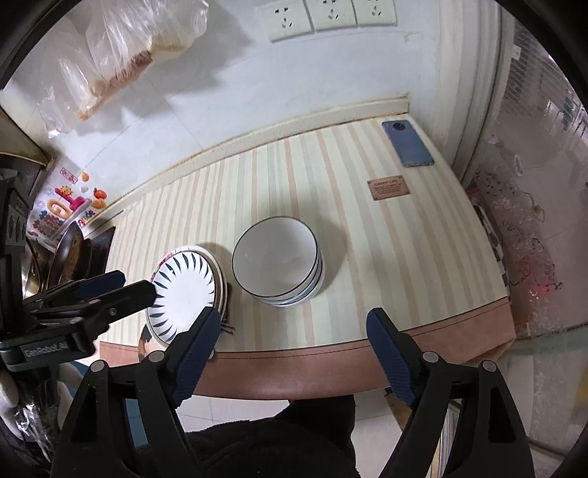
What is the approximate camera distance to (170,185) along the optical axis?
0.574 meters

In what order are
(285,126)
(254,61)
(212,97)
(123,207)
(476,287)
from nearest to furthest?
1. (476,287)
2. (254,61)
3. (212,97)
4. (285,126)
5. (123,207)

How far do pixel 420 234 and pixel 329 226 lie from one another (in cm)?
14.8

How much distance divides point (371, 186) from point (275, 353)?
1.031 feet

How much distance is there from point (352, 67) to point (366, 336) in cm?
48.7

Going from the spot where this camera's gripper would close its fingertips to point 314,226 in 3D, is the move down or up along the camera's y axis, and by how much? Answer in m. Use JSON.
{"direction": "up", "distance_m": 0.072}

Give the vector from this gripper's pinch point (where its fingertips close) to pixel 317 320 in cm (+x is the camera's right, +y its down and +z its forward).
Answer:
(3.4, 6.6, 18.2)

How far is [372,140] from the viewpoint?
414 millimetres

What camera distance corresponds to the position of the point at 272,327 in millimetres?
326

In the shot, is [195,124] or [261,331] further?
[195,124]

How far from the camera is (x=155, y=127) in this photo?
0.413 m

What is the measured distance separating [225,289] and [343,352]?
0.682 ft

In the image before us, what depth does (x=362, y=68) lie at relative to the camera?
33.6 cm

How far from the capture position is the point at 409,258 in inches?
11.96

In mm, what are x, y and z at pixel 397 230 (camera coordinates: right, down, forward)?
(162, -28, 327)

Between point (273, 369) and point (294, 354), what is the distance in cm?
3.9

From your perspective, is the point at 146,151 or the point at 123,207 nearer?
the point at 146,151

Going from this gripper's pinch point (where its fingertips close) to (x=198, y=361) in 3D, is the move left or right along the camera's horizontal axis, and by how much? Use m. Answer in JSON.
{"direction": "left", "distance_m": 0.041}

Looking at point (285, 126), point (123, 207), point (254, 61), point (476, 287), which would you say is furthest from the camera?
point (123, 207)

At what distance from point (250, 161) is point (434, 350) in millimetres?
512

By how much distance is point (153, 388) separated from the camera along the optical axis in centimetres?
5.3

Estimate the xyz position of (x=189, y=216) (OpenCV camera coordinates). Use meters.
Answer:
(-0.243, -0.075, 0.488)

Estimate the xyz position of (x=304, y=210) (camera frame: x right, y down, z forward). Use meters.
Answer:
(0.020, -0.067, 0.392)

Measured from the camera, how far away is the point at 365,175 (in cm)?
38.5

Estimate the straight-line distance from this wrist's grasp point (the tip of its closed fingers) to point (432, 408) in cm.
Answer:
9.3

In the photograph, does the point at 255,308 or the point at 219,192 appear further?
the point at 219,192

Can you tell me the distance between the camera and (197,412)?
0.997 m
